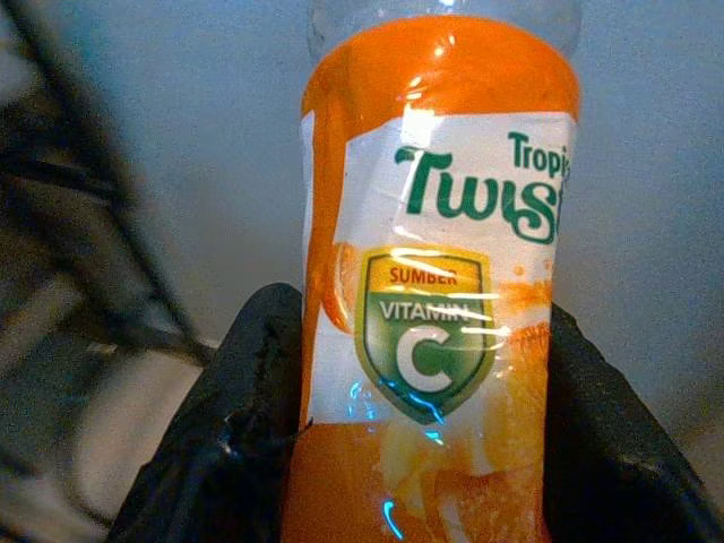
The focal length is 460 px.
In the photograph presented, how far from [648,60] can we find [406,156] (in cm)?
31.9

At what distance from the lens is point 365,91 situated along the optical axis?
0.07 metres

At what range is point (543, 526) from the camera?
0.07 metres

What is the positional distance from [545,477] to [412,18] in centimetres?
7.2

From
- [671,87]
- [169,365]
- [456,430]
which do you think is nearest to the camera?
[456,430]

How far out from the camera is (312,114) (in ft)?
0.24

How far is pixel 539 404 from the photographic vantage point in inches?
2.57

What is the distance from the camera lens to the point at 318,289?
0.07m

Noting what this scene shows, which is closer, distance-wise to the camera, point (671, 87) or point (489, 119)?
point (489, 119)

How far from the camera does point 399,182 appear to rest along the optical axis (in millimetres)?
64

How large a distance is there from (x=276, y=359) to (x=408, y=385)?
0.02 meters

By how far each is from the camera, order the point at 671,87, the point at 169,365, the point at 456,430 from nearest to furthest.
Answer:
the point at 456,430 < the point at 671,87 < the point at 169,365

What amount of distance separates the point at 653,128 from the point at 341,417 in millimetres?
356

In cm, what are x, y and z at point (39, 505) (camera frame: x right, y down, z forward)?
(-55.2, 40.8, 78.5)

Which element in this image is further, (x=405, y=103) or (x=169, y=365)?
(x=169, y=365)

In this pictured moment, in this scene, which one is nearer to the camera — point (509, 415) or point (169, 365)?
point (509, 415)

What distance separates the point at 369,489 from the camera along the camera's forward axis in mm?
61

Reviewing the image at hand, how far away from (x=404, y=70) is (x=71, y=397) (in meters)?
0.96

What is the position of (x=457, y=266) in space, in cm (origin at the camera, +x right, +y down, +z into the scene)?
(1.3, 0.0, 6.3)

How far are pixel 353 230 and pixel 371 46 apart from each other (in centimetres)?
2.7

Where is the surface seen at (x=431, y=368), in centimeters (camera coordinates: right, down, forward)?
(0.9, 1.4, 6.2)

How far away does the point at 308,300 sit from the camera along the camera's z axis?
0.228 feet

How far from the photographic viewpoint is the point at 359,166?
0.216ft
